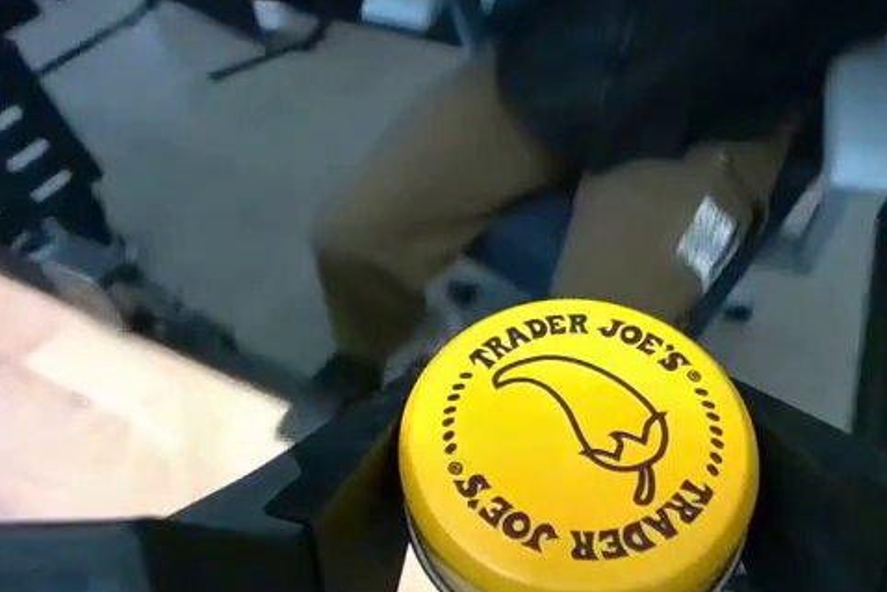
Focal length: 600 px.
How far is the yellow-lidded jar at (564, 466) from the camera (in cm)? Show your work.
Real size ≈ 4.5 cm
Endpoints: (399, 466), (758, 466)
Size in the image = 758 − 399 = 359 px
Depth = focal length × real size ÷ size in the image = 600 × 4.5 ÷ 359 = 7.5 cm
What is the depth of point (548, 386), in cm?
8.2
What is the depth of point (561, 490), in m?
0.07
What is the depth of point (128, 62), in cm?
219.4
